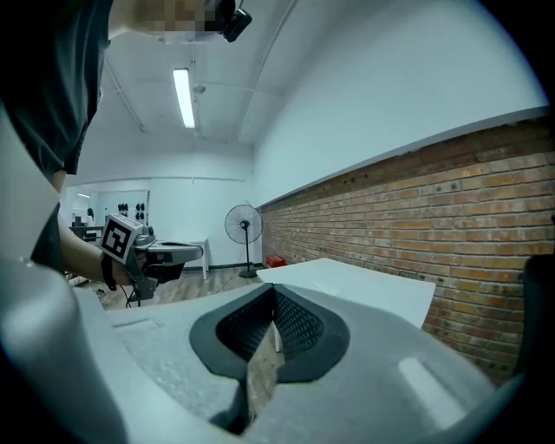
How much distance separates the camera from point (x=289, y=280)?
69 centimeters
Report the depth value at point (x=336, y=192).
108 centimeters
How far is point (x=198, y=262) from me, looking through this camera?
260 centimeters
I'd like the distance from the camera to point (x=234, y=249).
295 centimeters
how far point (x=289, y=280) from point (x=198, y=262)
271 centimeters
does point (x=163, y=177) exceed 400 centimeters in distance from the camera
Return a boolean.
False
